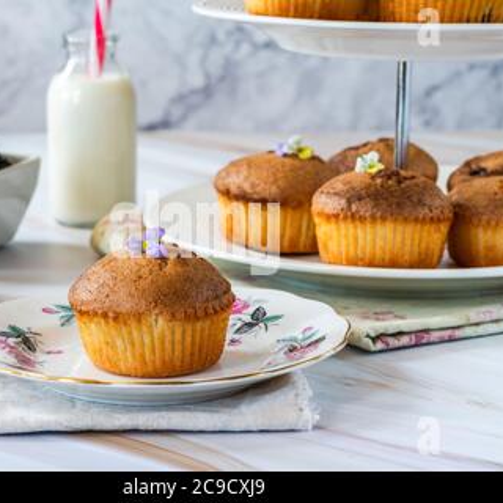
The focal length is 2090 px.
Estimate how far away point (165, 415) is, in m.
0.890
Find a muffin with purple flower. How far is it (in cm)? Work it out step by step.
Pixel: (153, 310)
Edge pixels: (69, 302), (228, 316)
Apparent size = √((228 − 69)² + (316 − 302)²) = 160 px
Real size ≈ 7.0 cm
Depth = focal length × real size / apparent size = 2090 × 7.0 / 160 = 91.4 cm
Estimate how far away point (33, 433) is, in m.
0.888
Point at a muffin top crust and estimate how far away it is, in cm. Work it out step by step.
Pixel: (151, 286)
Edge pixels: (71, 288), (230, 286)
Apparent size = √((230 − 71)² + (288 − 286)²) = 159 px
Real size ≈ 7.0 cm
Depth = focal length × real size / apparent size = 2090 × 7.0 / 159 = 92.0 cm
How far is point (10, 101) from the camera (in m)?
1.690
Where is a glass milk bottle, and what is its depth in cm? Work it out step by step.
Pixel: (90, 135)
Edge pixels: (87, 33), (88, 225)
Apparent size = √((88 − 87)² + (225 − 33)²) = 192 px
Real size ≈ 11.6 cm
Depth = focal length × real size / apparent size = 2090 × 11.6 / 192 = 126.3 cm
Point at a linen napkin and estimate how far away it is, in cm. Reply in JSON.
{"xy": [76, 414], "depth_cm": 88.8}
